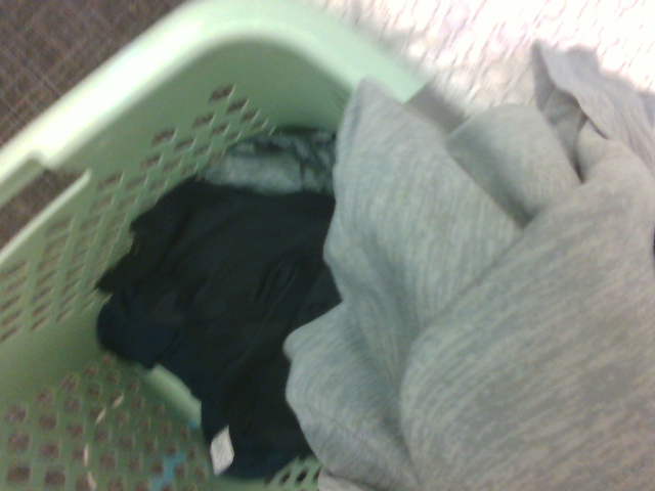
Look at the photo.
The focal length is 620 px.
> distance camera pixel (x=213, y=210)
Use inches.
Maybe 24.7 inches.
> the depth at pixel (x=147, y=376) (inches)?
The camera is 34.3 inches from pixel (x=147, y=376).
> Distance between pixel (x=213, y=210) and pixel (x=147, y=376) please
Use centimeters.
Estimated: 35.8 centimeters.
